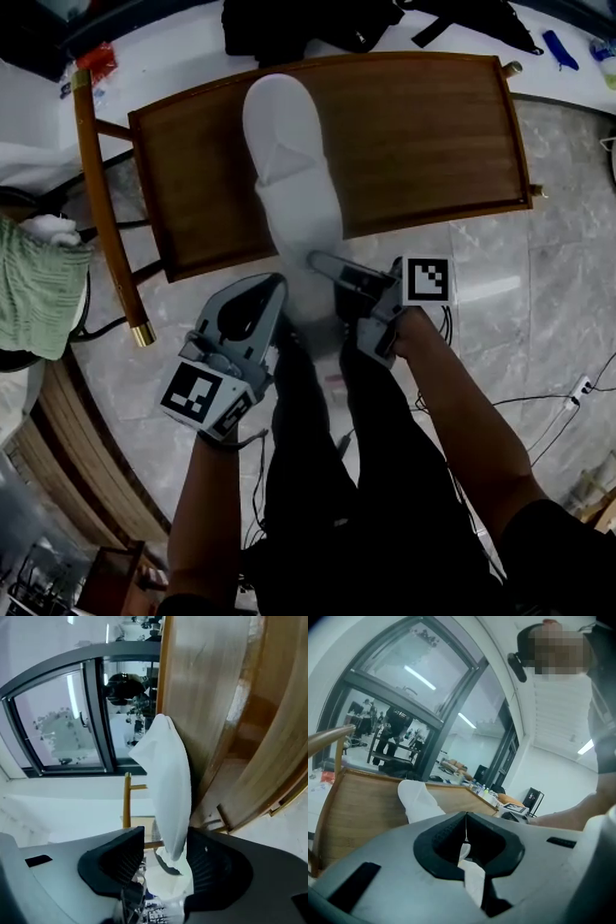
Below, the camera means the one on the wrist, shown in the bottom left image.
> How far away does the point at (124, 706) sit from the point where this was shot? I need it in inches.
30.0
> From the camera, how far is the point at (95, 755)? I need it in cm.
93.3
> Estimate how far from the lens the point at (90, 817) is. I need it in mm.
1058
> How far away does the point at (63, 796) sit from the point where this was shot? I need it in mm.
815
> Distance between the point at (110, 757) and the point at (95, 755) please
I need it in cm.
14.5
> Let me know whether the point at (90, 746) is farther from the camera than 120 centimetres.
no
